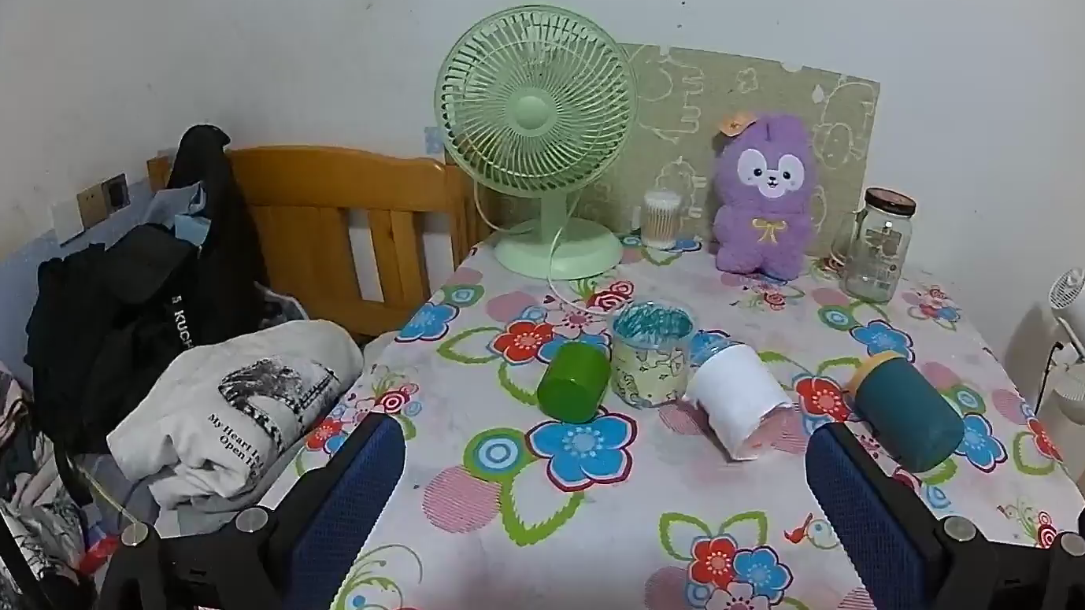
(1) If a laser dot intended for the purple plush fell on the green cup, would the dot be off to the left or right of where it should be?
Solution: Left
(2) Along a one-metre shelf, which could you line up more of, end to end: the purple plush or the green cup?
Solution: The green cup
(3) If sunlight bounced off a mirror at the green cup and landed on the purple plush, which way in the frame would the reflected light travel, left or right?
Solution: Right
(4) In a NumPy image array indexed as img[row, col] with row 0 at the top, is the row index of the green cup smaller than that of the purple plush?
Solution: No
